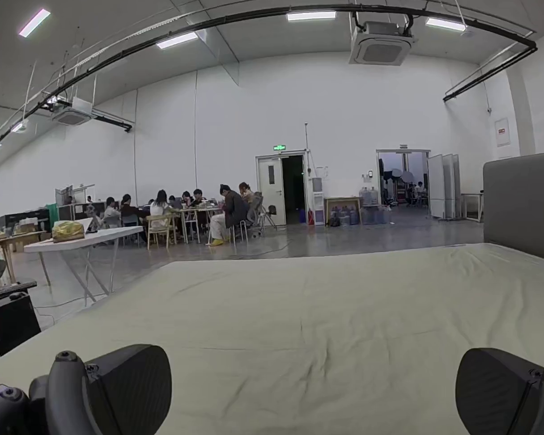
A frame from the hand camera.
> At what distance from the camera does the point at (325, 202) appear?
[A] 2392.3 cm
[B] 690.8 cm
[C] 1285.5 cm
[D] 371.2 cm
[B]
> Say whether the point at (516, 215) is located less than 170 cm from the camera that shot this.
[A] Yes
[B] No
[A]
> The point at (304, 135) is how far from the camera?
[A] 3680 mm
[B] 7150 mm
[B]
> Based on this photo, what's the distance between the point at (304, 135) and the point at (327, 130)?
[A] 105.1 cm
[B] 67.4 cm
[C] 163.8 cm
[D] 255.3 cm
[B]
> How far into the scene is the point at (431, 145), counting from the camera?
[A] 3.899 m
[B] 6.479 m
[B]
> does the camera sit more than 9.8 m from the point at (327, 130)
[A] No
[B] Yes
[A]
